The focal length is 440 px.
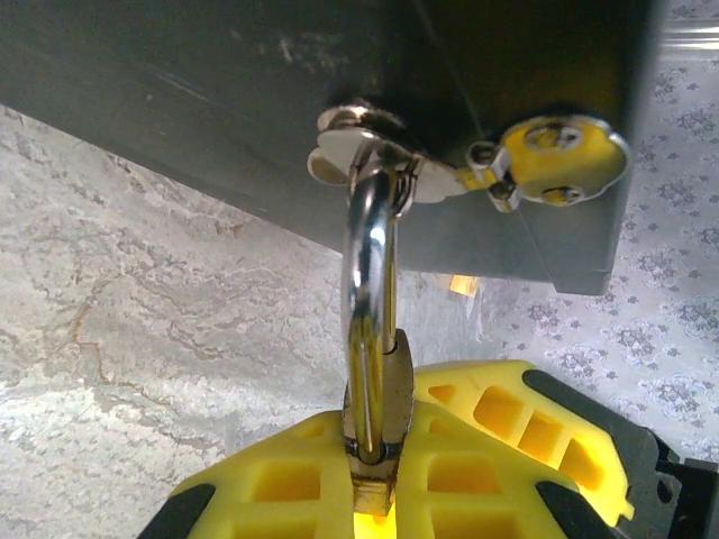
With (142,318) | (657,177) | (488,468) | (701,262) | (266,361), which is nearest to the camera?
(488,468)

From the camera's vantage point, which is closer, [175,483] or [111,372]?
[111,372]

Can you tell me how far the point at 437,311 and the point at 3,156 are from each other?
0.29 metres

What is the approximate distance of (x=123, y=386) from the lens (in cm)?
12.9

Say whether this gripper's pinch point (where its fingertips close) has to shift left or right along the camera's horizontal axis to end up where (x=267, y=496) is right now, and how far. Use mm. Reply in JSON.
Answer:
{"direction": "left", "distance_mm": 17}

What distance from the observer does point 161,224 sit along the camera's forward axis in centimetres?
12.7

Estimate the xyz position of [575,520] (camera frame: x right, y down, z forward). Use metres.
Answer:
(0.026, 0.031, 0.054)

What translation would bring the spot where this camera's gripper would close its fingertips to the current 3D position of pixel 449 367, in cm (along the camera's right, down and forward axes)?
(2.1, -1.0, 2.1)

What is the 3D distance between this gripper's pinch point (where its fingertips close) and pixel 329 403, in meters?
0.15

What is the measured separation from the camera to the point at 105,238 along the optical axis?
0.374 feet

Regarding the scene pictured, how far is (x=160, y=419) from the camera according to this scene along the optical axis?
0.471 ft

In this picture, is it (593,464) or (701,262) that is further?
(701,262)

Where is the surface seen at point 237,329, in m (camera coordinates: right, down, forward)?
(-0.048, 0.022, 0.164)

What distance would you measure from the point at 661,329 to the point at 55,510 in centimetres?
71.5

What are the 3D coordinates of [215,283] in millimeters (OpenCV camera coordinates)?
(-51, 5, 150)

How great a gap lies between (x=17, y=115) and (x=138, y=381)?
7.8cm

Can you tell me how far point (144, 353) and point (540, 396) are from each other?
11.3 cm

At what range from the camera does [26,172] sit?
9.6cm

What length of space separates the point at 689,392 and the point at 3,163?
2.439 ft

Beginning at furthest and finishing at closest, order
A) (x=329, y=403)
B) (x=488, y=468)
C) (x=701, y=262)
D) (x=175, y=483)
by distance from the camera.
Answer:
(x=701, y=262) > (x=329, y=403) > (x=175, y=483) > (x=488, y=468)

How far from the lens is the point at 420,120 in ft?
0.19

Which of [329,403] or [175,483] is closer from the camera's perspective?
[175,483]

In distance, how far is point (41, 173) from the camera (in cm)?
9.8

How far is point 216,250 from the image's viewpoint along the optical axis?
0.15m

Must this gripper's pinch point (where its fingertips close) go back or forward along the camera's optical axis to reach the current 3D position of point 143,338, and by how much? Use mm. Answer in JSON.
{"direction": "forward", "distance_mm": 38}

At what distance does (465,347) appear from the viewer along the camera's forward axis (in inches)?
17.74
